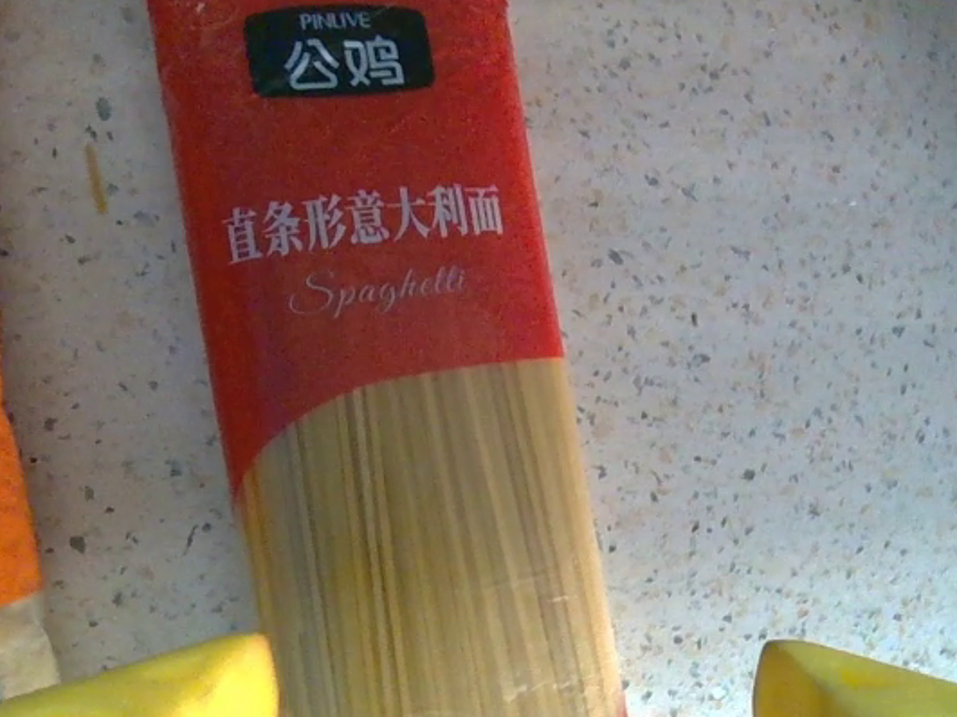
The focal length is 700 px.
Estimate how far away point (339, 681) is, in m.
0.142
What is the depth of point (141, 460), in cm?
16.7
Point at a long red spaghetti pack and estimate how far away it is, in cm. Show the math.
Location: (348, 136)
Edge pixels: (226, 448), (565, 390)
Span in pixels = √((565 − 226)² + (448 − 390)²) = 344 px
True span ≈ 7.5 cm
Distance from the camera = focal length × true span / span in pixels = 700 × 7.5 / 344 = 15.3 cm
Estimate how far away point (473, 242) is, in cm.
15.6
